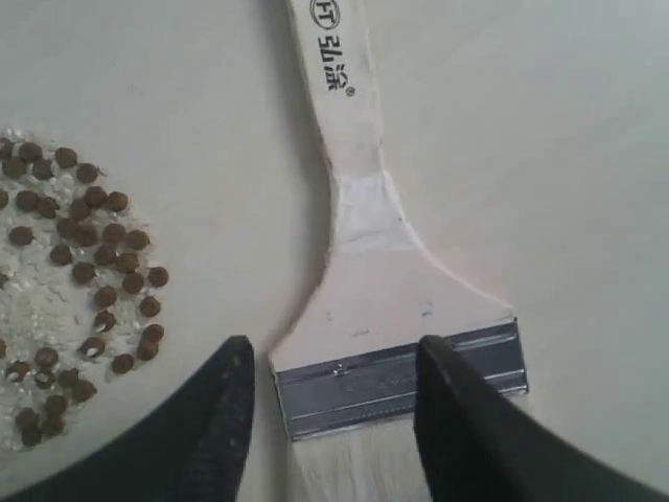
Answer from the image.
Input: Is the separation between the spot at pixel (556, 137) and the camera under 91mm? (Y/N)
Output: N
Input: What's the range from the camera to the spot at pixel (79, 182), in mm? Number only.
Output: 196
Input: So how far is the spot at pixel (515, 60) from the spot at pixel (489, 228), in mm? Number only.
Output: 63
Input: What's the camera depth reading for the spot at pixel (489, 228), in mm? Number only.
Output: 198
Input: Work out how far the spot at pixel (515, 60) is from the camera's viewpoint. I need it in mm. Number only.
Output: 193
